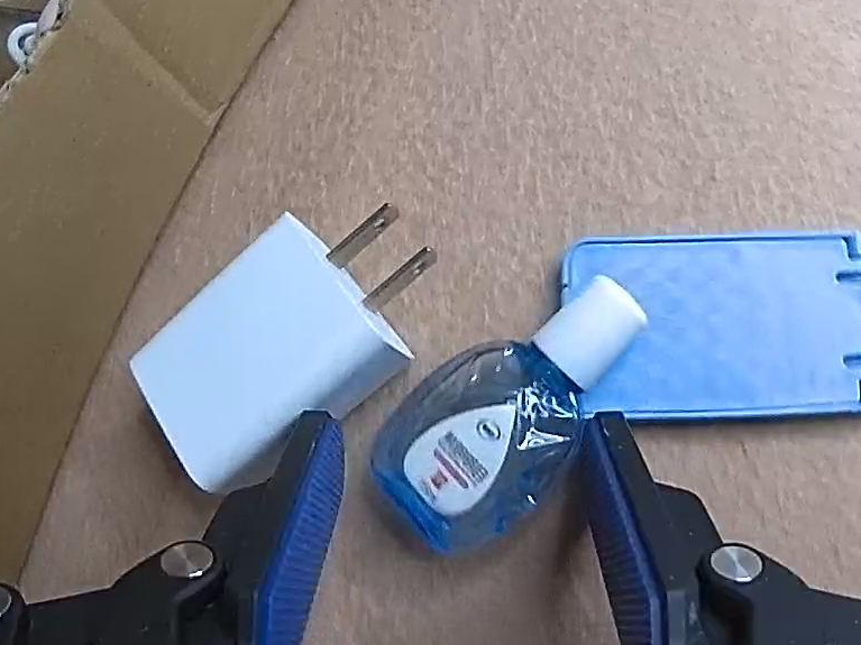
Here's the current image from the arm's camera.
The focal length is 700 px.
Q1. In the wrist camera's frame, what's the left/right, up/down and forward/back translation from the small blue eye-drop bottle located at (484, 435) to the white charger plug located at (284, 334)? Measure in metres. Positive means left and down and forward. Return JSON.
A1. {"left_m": 0.036, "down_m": -0.016, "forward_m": 0.009}

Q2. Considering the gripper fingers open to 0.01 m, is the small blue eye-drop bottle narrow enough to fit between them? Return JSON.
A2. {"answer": false}

